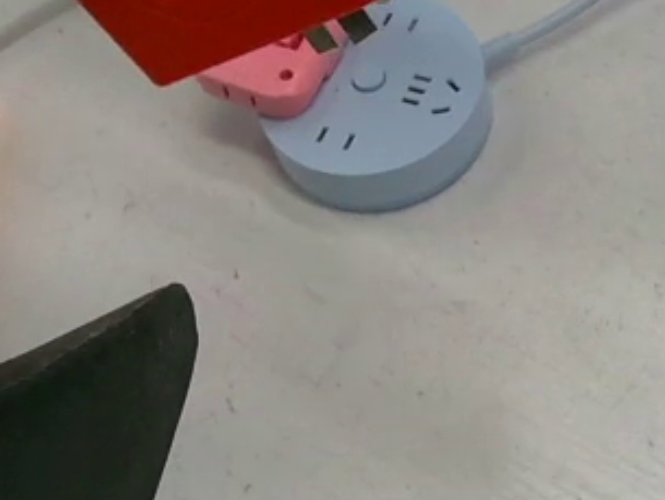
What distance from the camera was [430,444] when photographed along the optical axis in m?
0.32

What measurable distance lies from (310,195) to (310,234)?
0.02m

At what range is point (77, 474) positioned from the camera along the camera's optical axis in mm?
116

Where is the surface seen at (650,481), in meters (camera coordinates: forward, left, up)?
(0.290, -0.112, -0.082)

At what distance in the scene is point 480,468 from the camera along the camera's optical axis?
308 mm

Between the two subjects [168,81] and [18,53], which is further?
[18,53]

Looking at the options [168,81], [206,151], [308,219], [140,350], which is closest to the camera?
[140,350]

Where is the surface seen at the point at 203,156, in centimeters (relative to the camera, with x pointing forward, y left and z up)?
(40.8, 5.8, 4.3)

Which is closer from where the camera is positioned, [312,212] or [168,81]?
[168,81]

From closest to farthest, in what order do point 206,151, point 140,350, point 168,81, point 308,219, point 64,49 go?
point 140,350, point 168,81, point 308,219, point 206,151, point 64,49

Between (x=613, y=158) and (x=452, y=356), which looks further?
(x=613, y=158)

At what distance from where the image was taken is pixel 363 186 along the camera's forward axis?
1.150 ft

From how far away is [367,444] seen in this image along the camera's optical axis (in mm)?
324

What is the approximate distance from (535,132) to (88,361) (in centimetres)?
28.5

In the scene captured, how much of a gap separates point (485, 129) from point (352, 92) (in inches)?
2.34

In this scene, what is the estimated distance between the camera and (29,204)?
0.42 metres

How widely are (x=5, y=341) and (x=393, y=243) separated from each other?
16.9 centimetres

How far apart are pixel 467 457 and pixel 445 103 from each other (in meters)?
0.14

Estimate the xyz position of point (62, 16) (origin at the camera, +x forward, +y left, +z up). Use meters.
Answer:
(0.476, 0.142, 0.124)

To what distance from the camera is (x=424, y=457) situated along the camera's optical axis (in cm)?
31.6

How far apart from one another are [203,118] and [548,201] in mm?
170

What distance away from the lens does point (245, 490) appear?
328 millimetres

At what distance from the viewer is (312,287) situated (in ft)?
1.18
